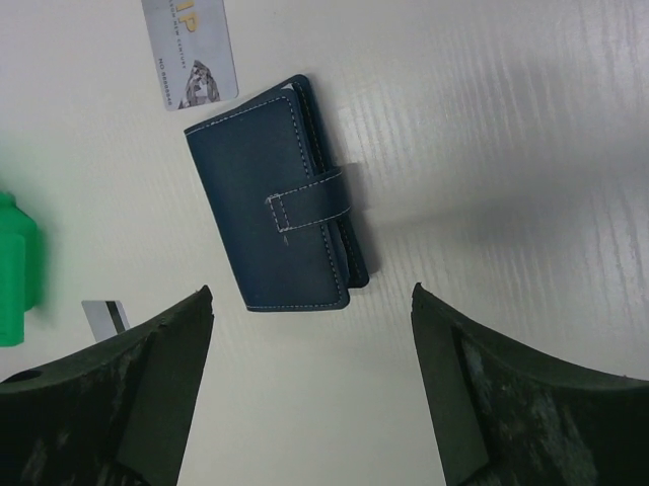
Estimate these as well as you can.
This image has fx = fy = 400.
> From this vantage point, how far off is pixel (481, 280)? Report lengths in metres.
It's about 0.177 metres away.
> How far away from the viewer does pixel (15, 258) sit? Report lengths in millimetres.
It's about 306 millimetres away.
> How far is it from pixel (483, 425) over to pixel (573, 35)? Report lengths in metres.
Best guess: 0.135 metres.
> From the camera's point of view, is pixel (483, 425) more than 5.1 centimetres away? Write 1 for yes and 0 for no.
1
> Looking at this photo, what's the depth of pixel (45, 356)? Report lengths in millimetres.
About 397 millimetres from the camera.
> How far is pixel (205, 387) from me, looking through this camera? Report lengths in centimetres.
Looks like 29.2 centimetres.
